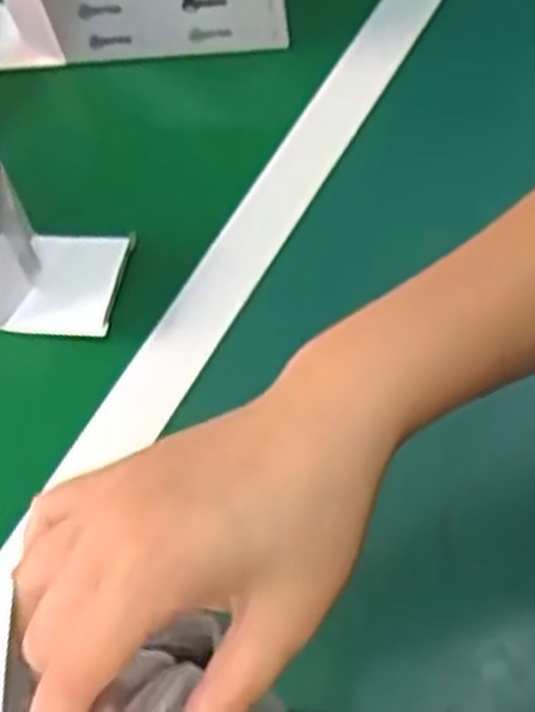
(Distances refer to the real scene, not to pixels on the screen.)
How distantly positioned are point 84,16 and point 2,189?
0.524ft

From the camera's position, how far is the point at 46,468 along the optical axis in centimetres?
62.0

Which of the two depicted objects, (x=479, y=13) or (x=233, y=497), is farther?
(x=479, y=13)

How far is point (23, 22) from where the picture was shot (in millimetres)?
711

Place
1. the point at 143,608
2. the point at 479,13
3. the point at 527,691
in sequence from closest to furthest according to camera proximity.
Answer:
the point at 143,608, the point at 527,691, the point at 479,13

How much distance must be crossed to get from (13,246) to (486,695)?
1.212 ft

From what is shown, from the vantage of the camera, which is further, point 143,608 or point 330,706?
point 330,706

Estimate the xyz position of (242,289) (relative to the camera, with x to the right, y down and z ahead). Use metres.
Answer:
(-0.016, -0.042, 0.635)

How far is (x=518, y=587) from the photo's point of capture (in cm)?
65.0

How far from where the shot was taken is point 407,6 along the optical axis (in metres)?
0.750

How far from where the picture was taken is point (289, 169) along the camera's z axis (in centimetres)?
68.2

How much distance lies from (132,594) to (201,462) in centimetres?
3.8

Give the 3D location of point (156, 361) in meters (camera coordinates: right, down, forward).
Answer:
(-0.065, 0.003, 0.603)

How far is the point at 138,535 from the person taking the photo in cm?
26.6

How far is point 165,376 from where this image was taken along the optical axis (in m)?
0.600

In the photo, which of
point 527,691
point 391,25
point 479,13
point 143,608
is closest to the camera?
point 143,608

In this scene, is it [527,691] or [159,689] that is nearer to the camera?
[159,689]

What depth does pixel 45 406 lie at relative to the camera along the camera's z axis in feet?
2.059

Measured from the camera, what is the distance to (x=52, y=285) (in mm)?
639

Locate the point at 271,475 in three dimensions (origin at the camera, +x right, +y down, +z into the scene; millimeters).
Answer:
(1, 32, 272)

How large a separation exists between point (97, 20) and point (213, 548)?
0.524 meters

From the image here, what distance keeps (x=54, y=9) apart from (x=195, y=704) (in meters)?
0.540

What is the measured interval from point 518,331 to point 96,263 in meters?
0.373
